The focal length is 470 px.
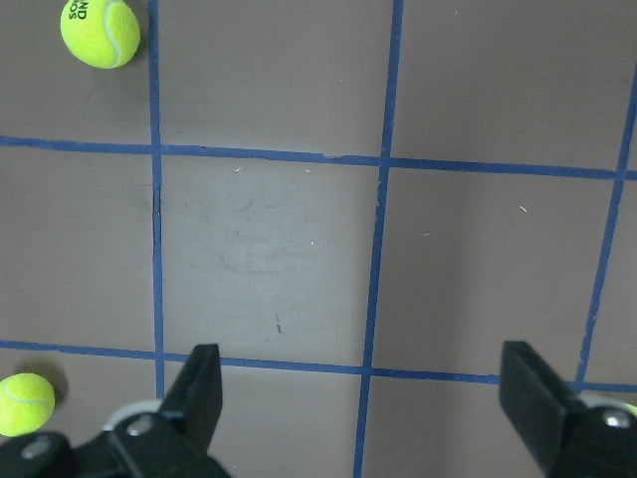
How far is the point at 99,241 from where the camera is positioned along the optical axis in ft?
1.67

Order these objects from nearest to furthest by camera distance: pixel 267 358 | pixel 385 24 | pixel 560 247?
pixel 385 24, pixel 560 247, pixel 267 358

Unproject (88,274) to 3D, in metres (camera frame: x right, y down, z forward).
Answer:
(-0.265, 0.041, 0.516)

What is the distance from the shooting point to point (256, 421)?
54.8cm

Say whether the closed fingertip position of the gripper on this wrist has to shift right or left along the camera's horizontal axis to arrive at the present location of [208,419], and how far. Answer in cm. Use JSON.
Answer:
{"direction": "left", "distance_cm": 4.4}

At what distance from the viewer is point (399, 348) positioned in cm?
52.1

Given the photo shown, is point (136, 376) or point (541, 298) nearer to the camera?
point (541, 298)

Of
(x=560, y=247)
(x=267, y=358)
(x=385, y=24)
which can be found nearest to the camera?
(x=385, y=24)

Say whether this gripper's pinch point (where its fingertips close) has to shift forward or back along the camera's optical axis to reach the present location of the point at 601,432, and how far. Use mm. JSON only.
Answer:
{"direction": "back", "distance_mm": 65}

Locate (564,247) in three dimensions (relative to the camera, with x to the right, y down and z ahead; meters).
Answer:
(0.251, 0.011, 0.489)

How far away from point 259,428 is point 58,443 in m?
0.49

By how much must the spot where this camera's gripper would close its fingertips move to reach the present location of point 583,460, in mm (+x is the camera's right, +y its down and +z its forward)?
(34, 1, -78)

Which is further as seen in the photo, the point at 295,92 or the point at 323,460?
the point at 323,460

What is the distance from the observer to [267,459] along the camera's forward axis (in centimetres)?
55.9

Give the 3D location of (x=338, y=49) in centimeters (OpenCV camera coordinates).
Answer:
(1.2, -18.4, 45.5)

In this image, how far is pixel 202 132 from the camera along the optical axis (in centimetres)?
47.8

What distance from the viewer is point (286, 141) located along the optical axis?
1.564ft

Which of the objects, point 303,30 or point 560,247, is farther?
point 560,247

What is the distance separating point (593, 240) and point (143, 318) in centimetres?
49.5

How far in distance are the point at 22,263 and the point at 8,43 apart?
0.758 ft

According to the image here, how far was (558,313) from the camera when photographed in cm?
50.5

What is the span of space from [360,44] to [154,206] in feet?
0.89

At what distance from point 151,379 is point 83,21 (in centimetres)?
38.0

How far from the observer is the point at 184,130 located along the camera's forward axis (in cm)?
47.8

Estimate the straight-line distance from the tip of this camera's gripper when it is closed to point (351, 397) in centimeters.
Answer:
40.5

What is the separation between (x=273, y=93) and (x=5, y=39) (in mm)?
275

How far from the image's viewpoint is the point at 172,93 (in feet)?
1.54
